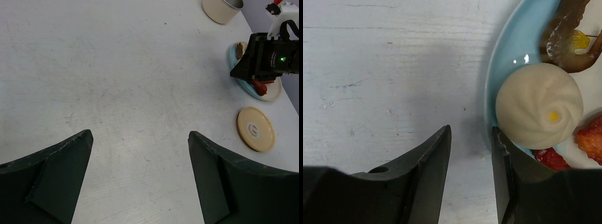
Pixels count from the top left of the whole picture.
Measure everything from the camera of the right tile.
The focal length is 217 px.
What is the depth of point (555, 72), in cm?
13.3
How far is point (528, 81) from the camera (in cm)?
13.2
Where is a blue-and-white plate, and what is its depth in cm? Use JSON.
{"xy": [515, 43], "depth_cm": 14.9}
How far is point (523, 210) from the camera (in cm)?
5.7
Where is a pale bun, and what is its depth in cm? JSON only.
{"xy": [539, 105], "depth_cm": 12.8}
